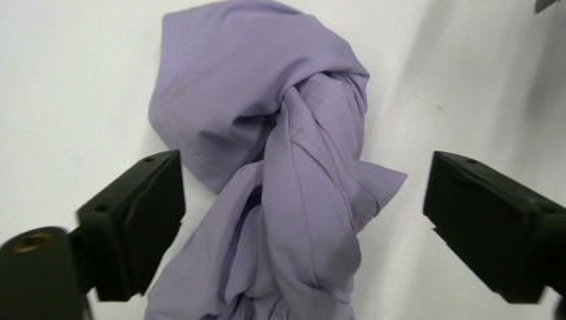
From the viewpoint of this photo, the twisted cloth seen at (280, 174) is 11.6cm away.
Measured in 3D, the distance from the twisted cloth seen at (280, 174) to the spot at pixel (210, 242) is 4.9cm.
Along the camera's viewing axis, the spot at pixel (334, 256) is 11.3cm out.
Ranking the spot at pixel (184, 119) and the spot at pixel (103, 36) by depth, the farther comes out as the spot at pixel (103, 36).
